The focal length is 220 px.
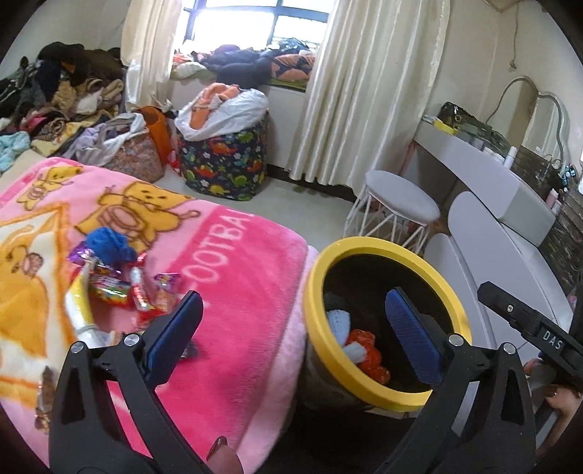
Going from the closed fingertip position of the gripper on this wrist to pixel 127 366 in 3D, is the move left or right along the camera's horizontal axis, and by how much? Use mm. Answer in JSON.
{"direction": "left", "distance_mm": 52}

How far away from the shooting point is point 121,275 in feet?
0.698

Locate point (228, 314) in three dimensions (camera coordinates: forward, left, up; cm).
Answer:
(22.8, 6.9, -9.0)

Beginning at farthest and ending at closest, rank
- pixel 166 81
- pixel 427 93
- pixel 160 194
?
pixel 166 81 → pixel 427 93 → pixel 160 194

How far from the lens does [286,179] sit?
5.031 ft

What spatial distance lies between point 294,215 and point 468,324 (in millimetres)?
1098

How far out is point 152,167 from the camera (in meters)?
1.179

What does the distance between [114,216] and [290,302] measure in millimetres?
302

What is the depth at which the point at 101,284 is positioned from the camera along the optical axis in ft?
0.585

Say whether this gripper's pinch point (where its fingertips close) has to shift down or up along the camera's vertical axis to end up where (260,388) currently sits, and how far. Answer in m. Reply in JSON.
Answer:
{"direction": "down", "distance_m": 0.117}

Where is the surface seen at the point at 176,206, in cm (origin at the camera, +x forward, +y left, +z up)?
(34.0, 19.2, 4.3)

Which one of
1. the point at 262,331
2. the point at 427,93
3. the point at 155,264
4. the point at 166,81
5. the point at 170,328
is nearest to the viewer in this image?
the point at 170,328

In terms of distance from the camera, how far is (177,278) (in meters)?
0.229

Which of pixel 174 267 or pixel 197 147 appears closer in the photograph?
pixel 174 267

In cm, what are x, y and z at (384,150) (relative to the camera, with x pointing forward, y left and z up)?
(113.8, -52.9, 46.3)

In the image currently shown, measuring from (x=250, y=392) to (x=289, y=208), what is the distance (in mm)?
1197

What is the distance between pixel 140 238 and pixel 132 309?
11.9cm

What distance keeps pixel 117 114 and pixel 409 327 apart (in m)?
1.906

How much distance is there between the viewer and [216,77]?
3.840ft

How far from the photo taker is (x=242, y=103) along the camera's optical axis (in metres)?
0.934

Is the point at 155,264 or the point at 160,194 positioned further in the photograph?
the point at 160,194

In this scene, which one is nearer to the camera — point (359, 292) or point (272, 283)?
point (272, 283)

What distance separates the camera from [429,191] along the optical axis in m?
1.279

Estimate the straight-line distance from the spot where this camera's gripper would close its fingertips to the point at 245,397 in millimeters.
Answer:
127

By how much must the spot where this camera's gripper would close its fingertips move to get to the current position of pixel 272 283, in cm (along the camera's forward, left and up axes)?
(14.6, 2.3, -3.0)

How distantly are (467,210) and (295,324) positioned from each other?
70.0 centimetres

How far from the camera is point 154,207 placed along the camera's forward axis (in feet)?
1.048
